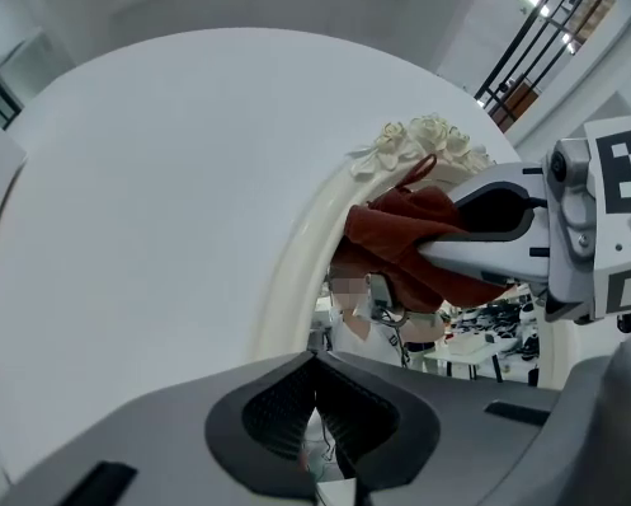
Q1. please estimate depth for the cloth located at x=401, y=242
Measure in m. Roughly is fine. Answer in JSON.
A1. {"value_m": 0.14}

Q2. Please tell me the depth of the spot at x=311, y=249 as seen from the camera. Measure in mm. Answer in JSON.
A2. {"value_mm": 155}

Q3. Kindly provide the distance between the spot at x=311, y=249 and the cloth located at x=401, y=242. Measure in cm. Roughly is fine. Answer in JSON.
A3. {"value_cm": 7}

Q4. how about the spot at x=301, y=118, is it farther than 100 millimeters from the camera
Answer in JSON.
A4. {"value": true}

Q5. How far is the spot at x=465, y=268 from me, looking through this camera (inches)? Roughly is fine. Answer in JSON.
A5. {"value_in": 4}

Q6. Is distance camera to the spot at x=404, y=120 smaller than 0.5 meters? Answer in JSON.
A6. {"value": true}

